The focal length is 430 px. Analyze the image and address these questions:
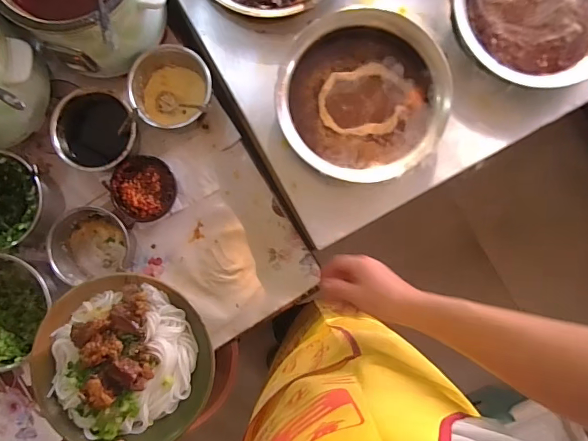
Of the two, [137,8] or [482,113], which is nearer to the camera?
[137,8]

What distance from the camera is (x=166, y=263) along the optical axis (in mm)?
751

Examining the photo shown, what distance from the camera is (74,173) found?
75.4cm

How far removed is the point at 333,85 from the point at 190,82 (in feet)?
0.83

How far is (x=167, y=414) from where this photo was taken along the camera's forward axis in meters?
0.46

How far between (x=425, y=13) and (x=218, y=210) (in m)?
0.48

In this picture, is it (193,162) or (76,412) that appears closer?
(76,412)

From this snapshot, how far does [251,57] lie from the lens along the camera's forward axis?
72.5cm

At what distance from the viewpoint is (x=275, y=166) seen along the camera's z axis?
70.7 cm

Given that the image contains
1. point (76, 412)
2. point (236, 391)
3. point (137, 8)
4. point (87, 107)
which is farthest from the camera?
point (236, 391)

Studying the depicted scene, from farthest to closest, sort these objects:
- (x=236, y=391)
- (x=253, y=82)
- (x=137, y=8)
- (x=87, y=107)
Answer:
(x=236, y=391)
(x=87, y=107)
(x=253, y=82)
(x=137, y=8)

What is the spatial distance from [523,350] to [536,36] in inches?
21.44

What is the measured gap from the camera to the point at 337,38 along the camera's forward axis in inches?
28.47

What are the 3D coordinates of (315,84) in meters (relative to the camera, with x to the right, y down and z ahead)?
(0.032, -0.216, 0.713)

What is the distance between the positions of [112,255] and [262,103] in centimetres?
37.6

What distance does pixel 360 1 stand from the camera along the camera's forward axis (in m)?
0.77

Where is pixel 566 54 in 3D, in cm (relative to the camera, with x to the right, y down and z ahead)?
(42.6, -25.9, 73.6)

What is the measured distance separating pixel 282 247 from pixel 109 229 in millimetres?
311

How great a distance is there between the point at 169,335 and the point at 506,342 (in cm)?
35.2

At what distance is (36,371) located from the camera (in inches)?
17.66

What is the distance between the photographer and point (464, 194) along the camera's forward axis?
1476 mm

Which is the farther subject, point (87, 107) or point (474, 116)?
point (87, 107)

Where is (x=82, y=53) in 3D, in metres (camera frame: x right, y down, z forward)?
(-0.327, -0.255, 0.654)
